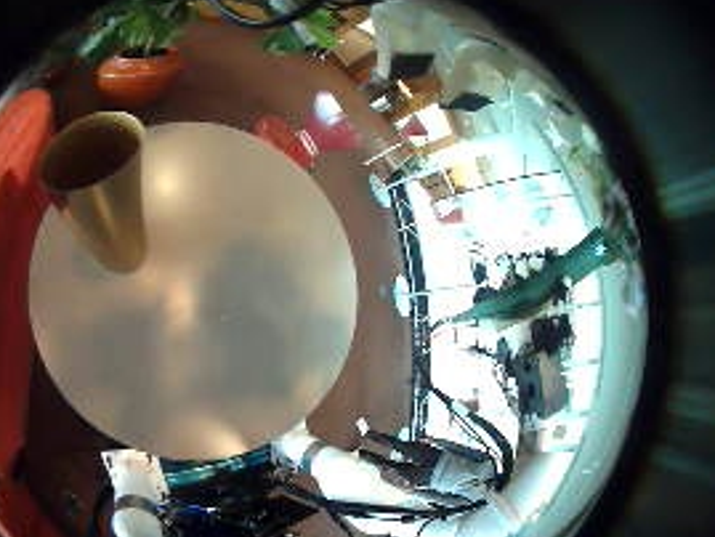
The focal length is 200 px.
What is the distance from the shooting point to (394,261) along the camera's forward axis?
3.221 meters

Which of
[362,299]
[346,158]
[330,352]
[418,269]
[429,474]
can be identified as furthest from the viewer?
[418,269]

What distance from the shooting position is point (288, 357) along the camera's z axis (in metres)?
0.447

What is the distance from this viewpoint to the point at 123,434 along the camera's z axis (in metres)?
0.094

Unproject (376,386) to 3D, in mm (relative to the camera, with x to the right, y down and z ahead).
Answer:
(292, 1350, 2119)

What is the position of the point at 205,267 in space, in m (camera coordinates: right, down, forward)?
(-0.310, -0.018, 0.340)

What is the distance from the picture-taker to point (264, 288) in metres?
0.445

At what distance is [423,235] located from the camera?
348.0cm

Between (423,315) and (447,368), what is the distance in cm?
92.0

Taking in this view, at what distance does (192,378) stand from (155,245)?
0.936ft

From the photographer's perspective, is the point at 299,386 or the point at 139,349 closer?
the point at 139,349

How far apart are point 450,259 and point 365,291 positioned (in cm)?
175.9

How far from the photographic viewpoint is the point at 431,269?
3446 mm

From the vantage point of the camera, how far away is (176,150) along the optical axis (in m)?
0.331

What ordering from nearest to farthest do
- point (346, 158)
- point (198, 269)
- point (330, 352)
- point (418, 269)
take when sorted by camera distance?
point (198, 269) → point (330, 352) → point (346, 158) → point (418, 269)

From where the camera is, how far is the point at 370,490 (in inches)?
8.70

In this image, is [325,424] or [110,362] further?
[325,424]

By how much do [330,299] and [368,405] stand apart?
1931 mm

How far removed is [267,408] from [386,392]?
2.370 metres

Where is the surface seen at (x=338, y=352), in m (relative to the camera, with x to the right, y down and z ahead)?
(-0.050, 0.264, 0.600)

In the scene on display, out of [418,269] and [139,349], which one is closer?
[139,349]

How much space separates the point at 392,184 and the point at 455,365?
9.437 ft

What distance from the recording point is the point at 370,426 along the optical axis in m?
1.900
